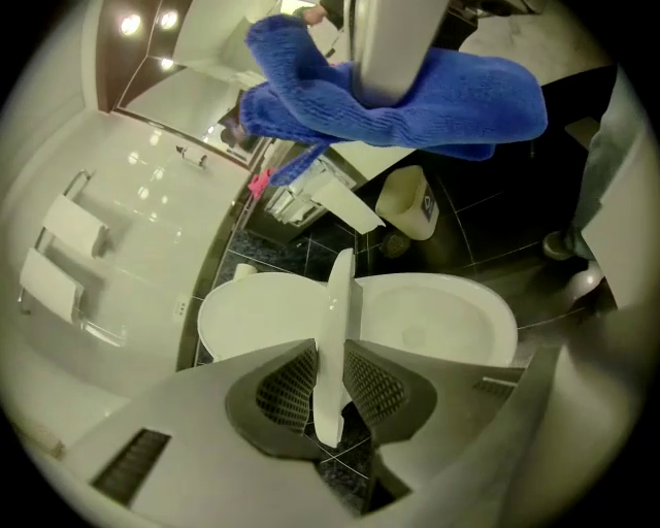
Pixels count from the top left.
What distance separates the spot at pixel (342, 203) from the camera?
In camera coordinates, the spot at pixel (342, 203) has a depth of 46.0 cm.
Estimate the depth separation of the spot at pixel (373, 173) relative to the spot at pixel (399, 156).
Along the optical axis, the spot at pixel (373, 173) is offset behind the spot at pixel (399, 156) by 6.1 cm.
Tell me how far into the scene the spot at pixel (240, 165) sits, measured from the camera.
The spot at pixel (240, 165) sits 71.2 cm from the camera.
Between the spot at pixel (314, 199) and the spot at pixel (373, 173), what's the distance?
The vector from the spot at pixel (314, 199) to the spot at pixel (373, 173) has a length of 19.1 cm.
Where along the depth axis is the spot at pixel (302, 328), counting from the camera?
The spot at pixel (302, 328) sits 46.4 cm from the camera.
